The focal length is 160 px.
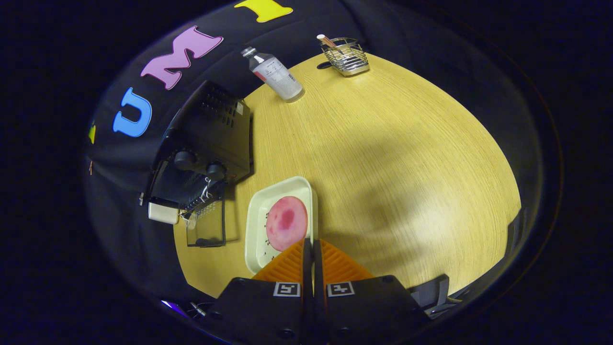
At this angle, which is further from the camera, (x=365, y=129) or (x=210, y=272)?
(x=210, y=272)

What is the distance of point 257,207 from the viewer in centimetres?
23.3

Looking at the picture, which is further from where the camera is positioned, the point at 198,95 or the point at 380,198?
the point at 198,95

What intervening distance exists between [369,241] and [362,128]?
187mm

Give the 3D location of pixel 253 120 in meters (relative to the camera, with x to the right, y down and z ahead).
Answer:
(-0.164, -0.191, 0.396)

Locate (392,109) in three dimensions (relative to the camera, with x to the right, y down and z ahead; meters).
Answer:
(0.131, -0.126, 0.203)

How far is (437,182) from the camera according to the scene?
0.488ft

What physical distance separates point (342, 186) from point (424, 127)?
0.524 ft

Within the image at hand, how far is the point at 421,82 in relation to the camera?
18.4cm

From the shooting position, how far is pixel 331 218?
208mm

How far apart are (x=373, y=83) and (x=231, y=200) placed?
427mm

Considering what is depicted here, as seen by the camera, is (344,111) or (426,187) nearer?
(426,187)

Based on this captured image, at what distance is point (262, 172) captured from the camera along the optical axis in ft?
1.000

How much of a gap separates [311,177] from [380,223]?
0.129 metres

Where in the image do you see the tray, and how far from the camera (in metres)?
(280, 191), 0.213 metres

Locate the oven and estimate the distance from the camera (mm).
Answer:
(210, 129), 222 mm

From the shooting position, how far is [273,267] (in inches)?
3.64

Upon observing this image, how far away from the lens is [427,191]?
6.03 inches

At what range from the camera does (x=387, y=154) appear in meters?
0.193
